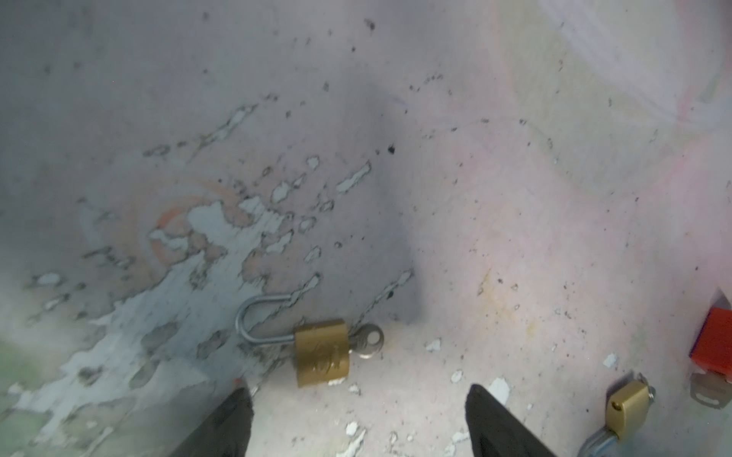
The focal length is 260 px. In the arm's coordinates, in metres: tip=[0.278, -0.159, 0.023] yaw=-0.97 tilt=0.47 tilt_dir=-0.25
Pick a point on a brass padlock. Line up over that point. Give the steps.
Brass padlock: pixel (321, 352)
Going straight down, the gripper lands at: (340, 372)
Offset right in the picture ~ -0.010 m
Offset up in the picture ~ 0.015 m
Picture right, in the arm's axes = (cos(yaw), sin(yaw)) = (cos(-0.97), sin(-0.97)) = (0.565, -0.825)
Picture up, in the arm's axes = (-sin(yaw), cos(yaw)) = (0.825, 0.565)
Move = offset right * picture right + offset up * picture up = -0.010 * (0.565, -0.825) + 0.015 * (0.825, 0.565) = (0.007, 0.017) m
New position = tip + move = (0.278, -0.159) + (0.007, 0.017) = (0.285, -0.142) m
Distance to move = sqrt(0.007**2 + 0.017**2) = 0.018 m
Lined up to begin with (within 0.02 m)? 0.018 < 0.02, so yes
